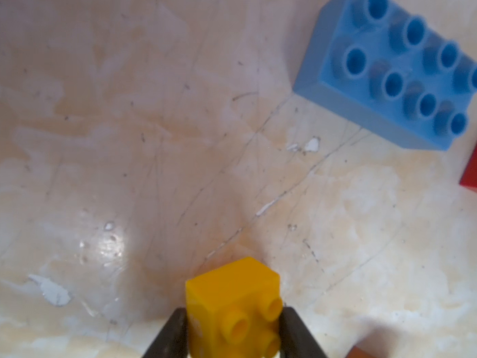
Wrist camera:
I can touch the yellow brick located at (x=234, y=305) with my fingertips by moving 1 mm right, 18 mm up and 7 mm back.
